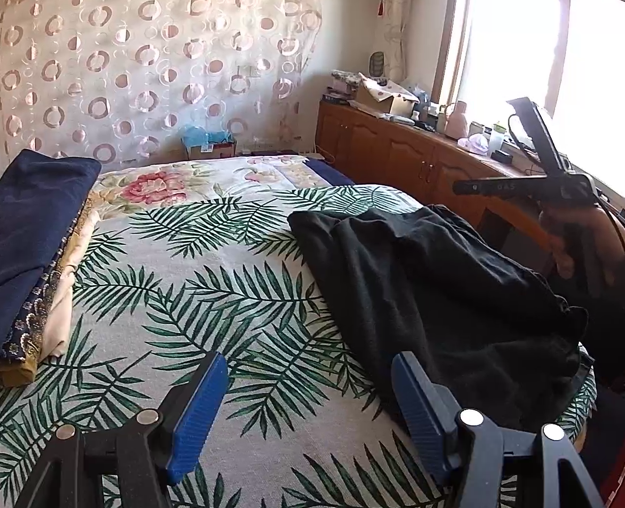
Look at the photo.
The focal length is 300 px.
* **distance from camera to pixel <92, 283>:** 9.2 inches
* **distance from camera to pixel <373, 118>:** 65.3 inches
* **distance from camera to pixel <509, 321>:** 10.2 inches
* **distance from camera to pixel <213, 408>:** 3.6 inches
